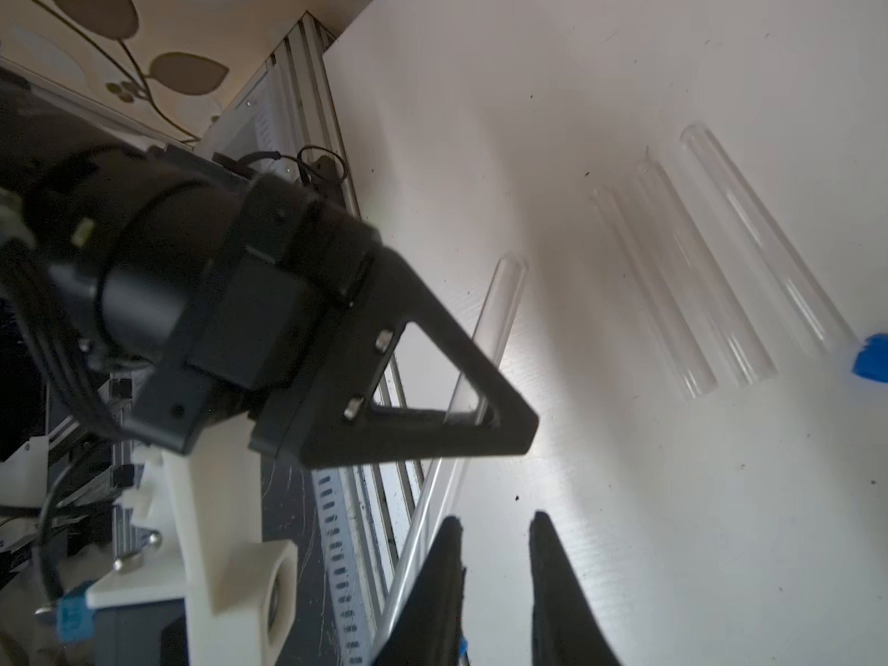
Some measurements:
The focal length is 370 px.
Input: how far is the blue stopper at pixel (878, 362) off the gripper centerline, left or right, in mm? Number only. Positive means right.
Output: 191
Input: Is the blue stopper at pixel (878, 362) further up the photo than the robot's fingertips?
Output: yes
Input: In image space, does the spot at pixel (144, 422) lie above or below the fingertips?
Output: above
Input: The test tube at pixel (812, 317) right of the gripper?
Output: yes
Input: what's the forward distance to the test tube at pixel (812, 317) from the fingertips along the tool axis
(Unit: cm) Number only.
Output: 12.2
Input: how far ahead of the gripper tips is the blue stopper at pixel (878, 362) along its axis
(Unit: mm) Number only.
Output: 95
